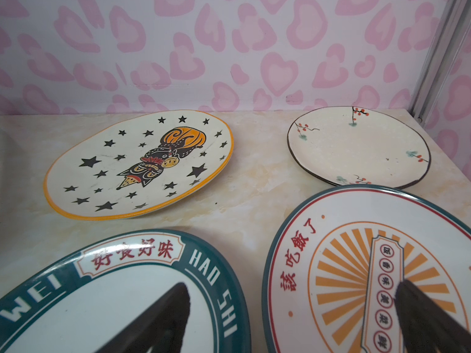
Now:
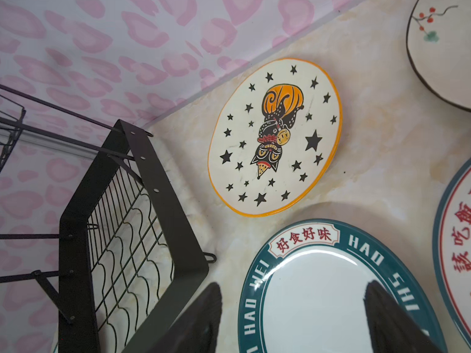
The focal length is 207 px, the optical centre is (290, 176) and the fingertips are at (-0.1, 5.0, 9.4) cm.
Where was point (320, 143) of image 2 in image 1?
[203, 172]
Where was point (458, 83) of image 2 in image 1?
[313, 163]
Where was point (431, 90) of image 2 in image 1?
[295, 159]
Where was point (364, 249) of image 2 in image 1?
[203, 267]
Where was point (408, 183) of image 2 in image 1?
[266, 220]
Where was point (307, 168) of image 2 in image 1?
[180, 188]
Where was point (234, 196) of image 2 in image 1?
[69, 197]
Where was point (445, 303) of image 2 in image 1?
[263, 320]
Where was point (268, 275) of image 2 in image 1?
[48, 303]
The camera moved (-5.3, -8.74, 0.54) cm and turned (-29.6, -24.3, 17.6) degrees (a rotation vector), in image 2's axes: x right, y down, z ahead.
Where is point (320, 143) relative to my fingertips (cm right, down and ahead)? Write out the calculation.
In image 1: (203, 172)
Lens distortion: small
Corrected for the turn = (203, 172) rotated by (29.6, 24.3, -17.6) degrees = (277, 75)
Parallax in y = 75 - 143 = -68 px
Pixels from centre = 75 - 176 = -101 px
Depth = (focal length * move down - pixels from centre * move ahead) / parallax = (207 * (-8.74) - (-101) * 0.54) / (-68) = (-1809.18 - (-54.54)) / (-68) = -1754.64 / (-68) = 25.8 cm
Right of the camera: about 3.7 cm
Down from the camera: about -3.9 cm
From the fingertips = (right, down, depth) - fingertips = (3.7, -3.9, 25.8) - (-0.1, 5.0, 9.4) = (3.8, -8.9, 16.4) cm
Between the fingers? no
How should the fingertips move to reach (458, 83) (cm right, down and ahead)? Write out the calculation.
In image 1: (313, 163)
Lens distortion: small
Corrected for the turn = (313, 163) rotated by (29.6, 24.3, -17.6) degrees = (402, -1)
Parallax in y = -1 - 83 = -84 px
Pixels from centre = -1 - 176 = -177 px
Depth = (focal length * move down - pixels from centre * move ahead) / parallax = (207 * (-8.74) - (-177) * 0.54) / (-84) = (-1809.18 - (-95.58)) / (-84) = -1713.6 / (-84) = 20.4 cm
Right of the camera: about 16.6 cm
Down from the camera: about -8.6 cm
From the fingertips = (right, down, depth) - fingertips = (16.6, -8.6, 20.4) - (-0.1, 5.0, 9.4) = (16.7, -13.6, 11.0) cm
Between the fingers? no
